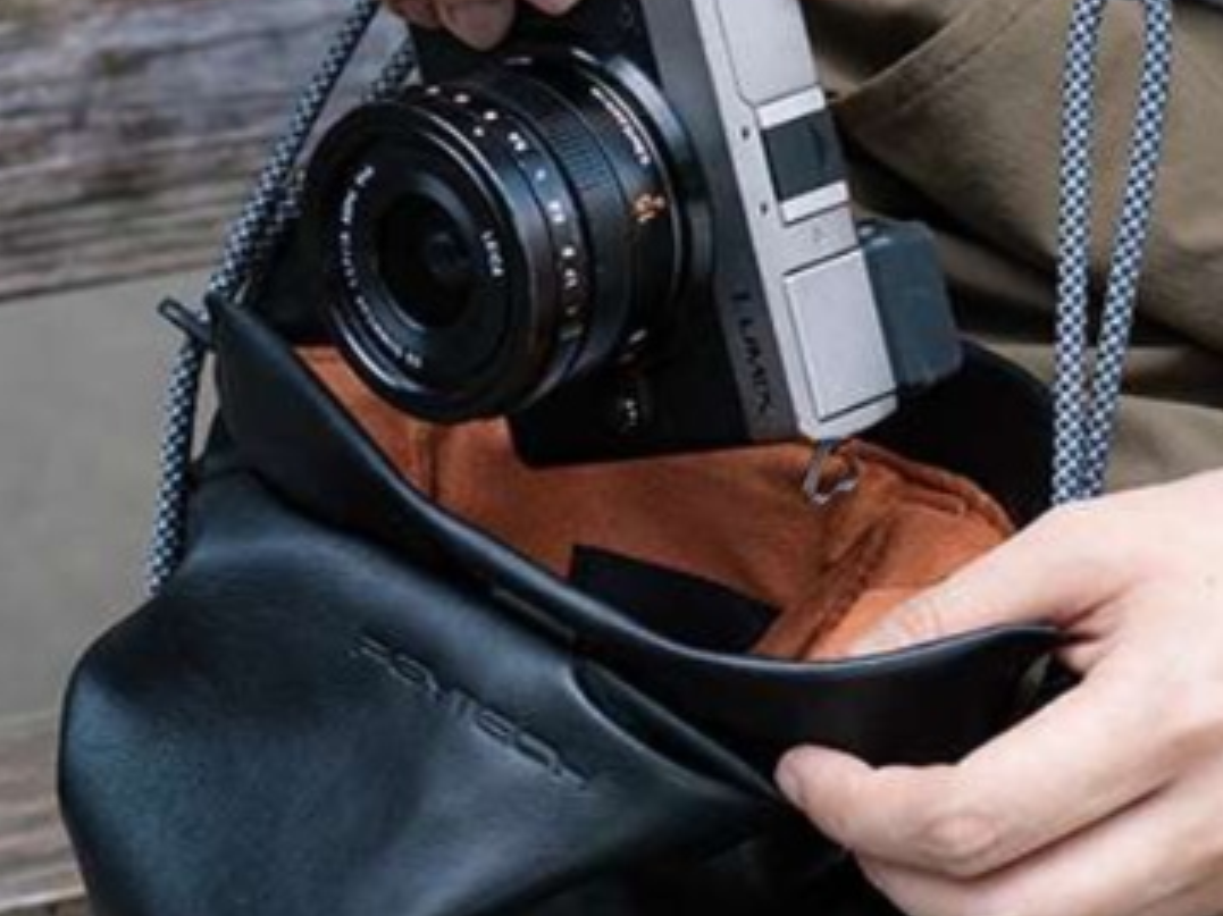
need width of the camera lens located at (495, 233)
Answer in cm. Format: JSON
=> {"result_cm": 6.2}
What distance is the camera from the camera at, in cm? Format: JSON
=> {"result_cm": 114.3}
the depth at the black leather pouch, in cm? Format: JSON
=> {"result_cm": 113.1}
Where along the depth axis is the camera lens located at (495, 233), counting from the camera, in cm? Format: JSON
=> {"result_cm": 112.5}
